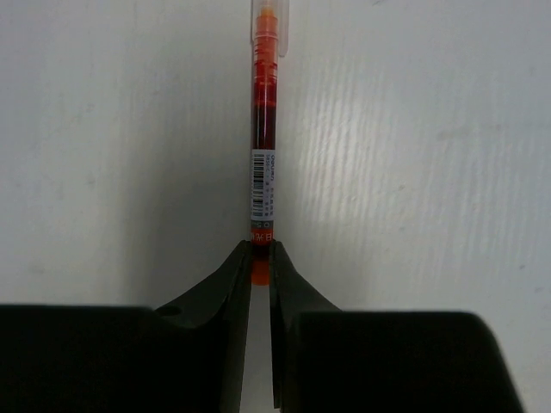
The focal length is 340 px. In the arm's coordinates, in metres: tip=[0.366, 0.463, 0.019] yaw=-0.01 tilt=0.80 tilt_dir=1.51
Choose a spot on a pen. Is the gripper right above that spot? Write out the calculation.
Pen: at (270, 13)
Where the gripper would land: (261, 248)
Offset right in the picture ~ 0.003 m
Offset up in the picture ~ 0.097 m
Picture right, in the arm's axes = (cos(yaw), sin(yaw)) = (cos(-0.01), sin(-0.01)) = (1.000, -0.010)
Picture up, in the arm's axes = (-sin(yaw), cos(yaw)) = (0.010, 1.000)
Move = offset right * picture right + offset up * picture up = 0.003 * (1.000, -0.010) + 0.097 * (0.010, 1.000) = (0.004, 0.097) m
Goal = tip + move = (0.366, 0.463) + (0.004, 0.097) = (0.370, 0.560) m
Length of the move = sqrt(0.004**2 + 0.097**2) = 0.097 m
Lined up (within 0.02 m)? 0.097 >= 0.02, so no
